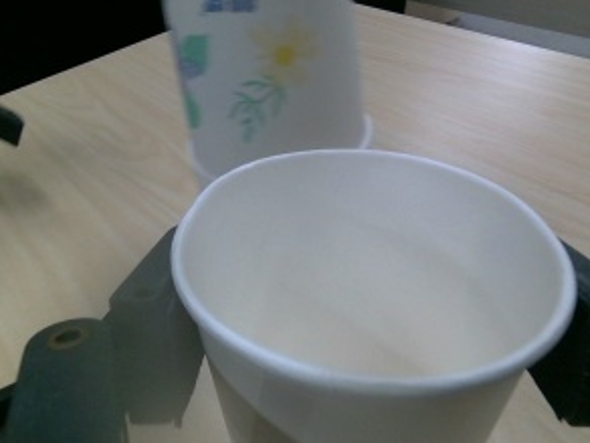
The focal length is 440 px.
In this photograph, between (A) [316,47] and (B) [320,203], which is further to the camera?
(A) [316,47]

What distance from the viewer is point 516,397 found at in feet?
0.606

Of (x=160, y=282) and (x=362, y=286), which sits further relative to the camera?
(x=362, y=286)

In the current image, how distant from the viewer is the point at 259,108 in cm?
13.2

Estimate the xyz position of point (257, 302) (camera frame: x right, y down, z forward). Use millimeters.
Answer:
(-8, 18, 98)

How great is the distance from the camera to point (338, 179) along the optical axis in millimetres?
100

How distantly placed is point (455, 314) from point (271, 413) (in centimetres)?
4.7

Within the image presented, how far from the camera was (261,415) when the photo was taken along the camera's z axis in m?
0.065

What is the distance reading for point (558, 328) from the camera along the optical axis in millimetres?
60

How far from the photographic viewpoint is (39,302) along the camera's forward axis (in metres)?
0.259

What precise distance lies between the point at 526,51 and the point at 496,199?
417mm

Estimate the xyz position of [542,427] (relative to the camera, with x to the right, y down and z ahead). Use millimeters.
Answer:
(102, 85, 175)

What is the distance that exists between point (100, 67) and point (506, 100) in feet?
1.394

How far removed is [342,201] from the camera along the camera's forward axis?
100 millimetres

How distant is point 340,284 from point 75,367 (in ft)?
0.197

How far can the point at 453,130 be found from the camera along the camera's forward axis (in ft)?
1.099

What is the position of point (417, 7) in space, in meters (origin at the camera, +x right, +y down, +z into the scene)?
(0.463, -0.810, 1.630)

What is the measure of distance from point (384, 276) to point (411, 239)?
0.034 feet

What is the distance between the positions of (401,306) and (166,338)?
5.3 centimetres

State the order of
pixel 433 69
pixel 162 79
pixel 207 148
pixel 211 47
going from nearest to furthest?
pixel 211 47 < pixel 207 148 < pixel 433 69 < pixel 162 79

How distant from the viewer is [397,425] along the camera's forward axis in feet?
0.184

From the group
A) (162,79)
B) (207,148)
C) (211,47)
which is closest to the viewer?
(211,47)

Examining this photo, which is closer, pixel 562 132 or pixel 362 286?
pixel 362 286
